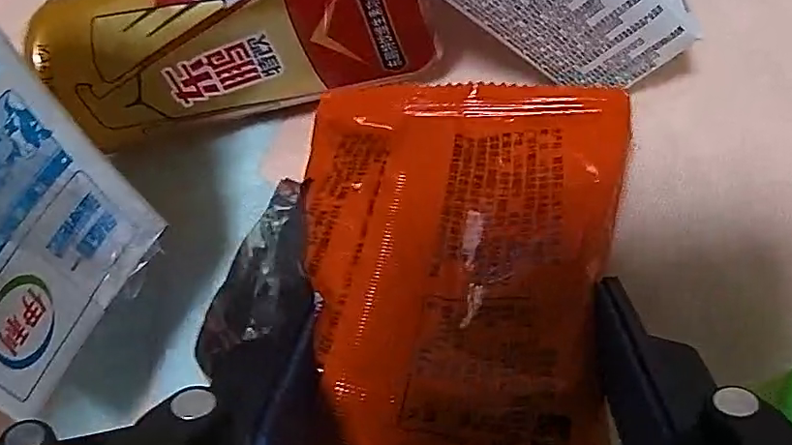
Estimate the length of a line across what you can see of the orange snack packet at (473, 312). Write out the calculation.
Actual span ≈ 5.1 cm
Edges: (324, 306), (591, 317)
Span in the image = sqrt((591 - 324)^2 + (317 - 306)^2) = 267 px
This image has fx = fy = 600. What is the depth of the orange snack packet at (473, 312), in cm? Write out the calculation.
Depth = focal length * actual span / span in the image = 600 * 5.1 / 267 = 11.5 cm
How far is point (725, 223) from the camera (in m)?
0.14
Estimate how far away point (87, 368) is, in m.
0.14
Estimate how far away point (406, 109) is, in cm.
14.0
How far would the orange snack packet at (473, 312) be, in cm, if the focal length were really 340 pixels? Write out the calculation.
Depth = focal length * actual span / span in the image = 340 * 5.1 / 267 = 6.5 cm
